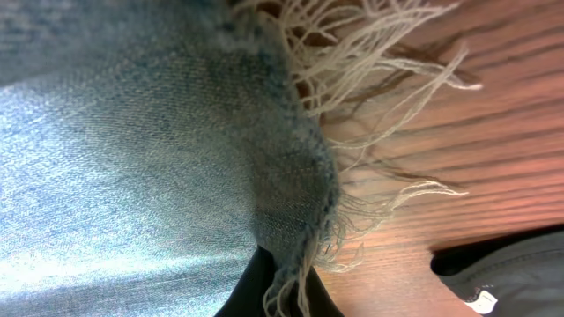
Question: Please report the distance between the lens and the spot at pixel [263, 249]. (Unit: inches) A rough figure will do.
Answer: around 4 in

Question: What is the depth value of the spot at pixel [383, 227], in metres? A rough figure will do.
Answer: around 0.10 m

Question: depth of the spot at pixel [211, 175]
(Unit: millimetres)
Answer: around 75 mm

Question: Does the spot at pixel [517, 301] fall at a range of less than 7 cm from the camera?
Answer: no

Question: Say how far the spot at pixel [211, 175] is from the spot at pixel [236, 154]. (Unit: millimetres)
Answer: around 10 mm

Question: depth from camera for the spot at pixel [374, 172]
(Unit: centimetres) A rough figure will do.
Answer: around 8 cm

